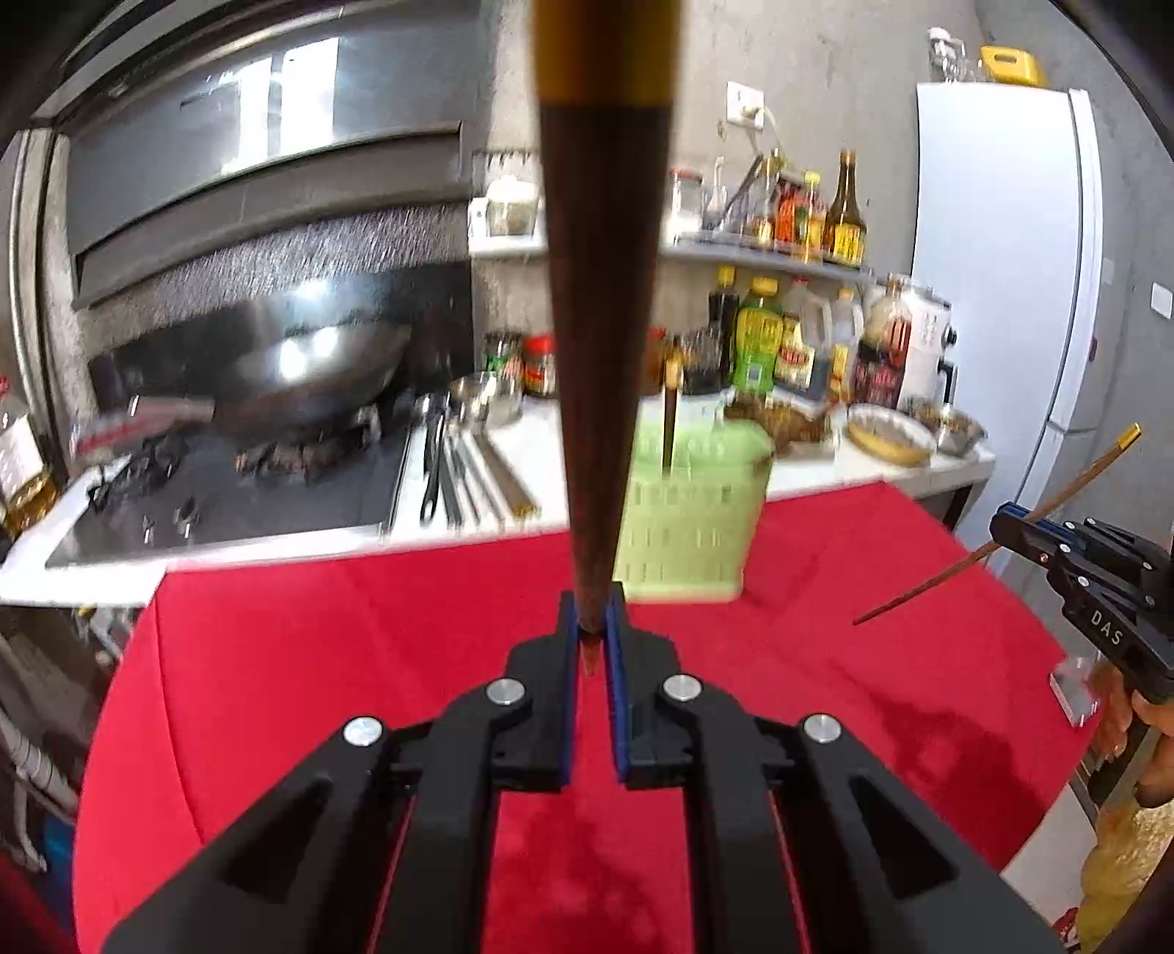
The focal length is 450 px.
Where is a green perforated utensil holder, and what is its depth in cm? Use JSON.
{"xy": [687, 531], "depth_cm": 36.0}
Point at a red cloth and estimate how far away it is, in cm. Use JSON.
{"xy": [242, 667], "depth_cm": 28.7}
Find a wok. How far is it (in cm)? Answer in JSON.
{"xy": [250, 405], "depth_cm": 39.0}
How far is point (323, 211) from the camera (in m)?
0.545
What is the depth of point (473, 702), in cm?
7.3
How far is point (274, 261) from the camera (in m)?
0.579
